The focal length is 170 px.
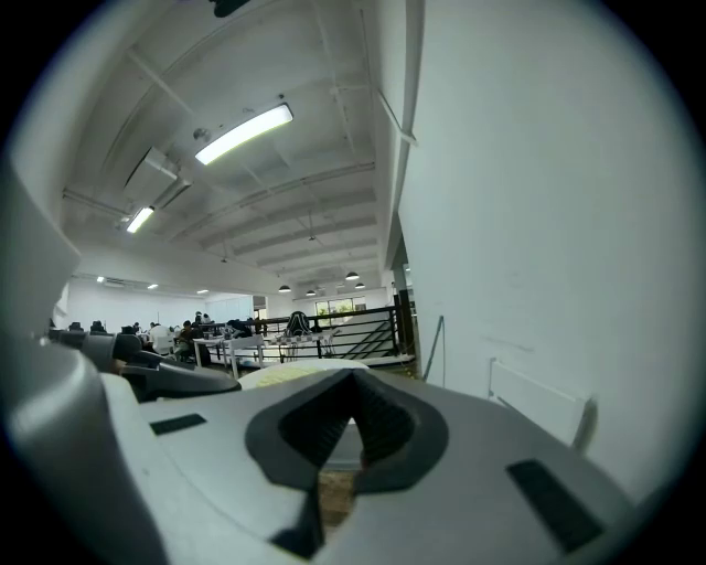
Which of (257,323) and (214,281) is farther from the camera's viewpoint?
(214,281)

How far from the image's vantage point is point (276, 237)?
15.232ft

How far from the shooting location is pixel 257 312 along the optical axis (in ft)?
16.080

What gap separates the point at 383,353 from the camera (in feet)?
10.318

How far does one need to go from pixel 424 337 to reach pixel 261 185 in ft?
11.661

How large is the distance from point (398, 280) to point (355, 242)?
70.06 inches

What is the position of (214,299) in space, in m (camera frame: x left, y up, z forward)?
(4.840, -0.534, 4.767)

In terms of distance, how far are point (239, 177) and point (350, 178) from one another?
6.841 ft

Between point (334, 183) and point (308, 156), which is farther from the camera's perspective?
point (334, 183)

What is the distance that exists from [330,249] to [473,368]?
4.864 m

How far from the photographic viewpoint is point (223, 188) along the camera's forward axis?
8.065 ft

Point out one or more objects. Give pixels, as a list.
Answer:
- plate (292,373)

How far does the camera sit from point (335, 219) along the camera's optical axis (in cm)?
431.8

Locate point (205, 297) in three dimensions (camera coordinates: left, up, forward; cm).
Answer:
(523.4, -46.5, 471.4)

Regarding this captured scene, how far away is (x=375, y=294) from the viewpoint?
5.205 metres

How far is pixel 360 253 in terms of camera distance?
523.9cm

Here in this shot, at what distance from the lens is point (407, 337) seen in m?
2.738

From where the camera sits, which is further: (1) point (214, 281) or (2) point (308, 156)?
(1) point (214, 281)
